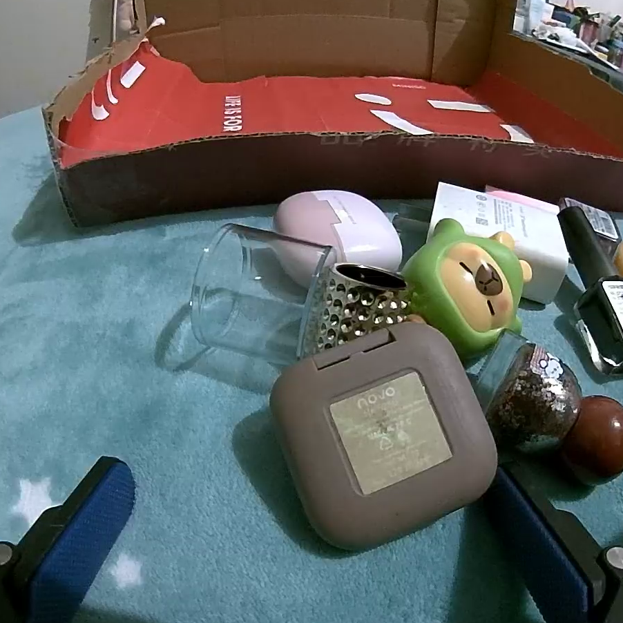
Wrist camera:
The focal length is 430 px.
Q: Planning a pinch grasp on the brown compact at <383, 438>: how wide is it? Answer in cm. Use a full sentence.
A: The brown compact at <383, 438> measures 4.7 cm across.
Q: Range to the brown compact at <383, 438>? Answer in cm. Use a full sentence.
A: From the lens, the brown compact at <383, 438> is about 9.3 cm away.
